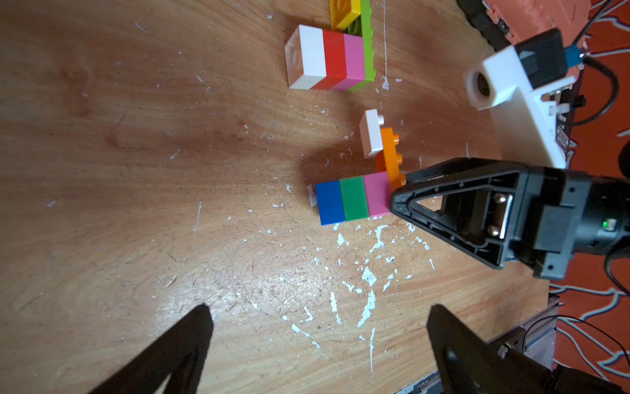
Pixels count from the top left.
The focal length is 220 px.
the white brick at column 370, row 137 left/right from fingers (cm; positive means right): 4.2
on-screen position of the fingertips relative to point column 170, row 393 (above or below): above
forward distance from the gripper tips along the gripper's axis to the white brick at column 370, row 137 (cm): 11.5
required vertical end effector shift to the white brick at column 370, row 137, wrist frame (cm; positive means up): 4.3
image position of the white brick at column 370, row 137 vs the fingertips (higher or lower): higher
